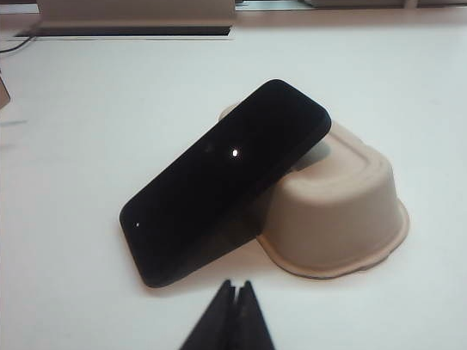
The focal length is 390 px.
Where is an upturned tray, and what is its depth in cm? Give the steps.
Pixel: (339, 202)
Edge pixels: (287, 271), (387, 160)
Size in the image = √((387 − 287)² + (271 − 160)²) = 149 px
Real size ≈ 10.0 cm
Depth = focal length × real size ÷ size in the image = 390 × 10.0 ÷ 149 = 26.2 cm
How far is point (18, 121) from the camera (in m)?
0.436
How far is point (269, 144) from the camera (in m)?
0.266
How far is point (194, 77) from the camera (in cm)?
51.5
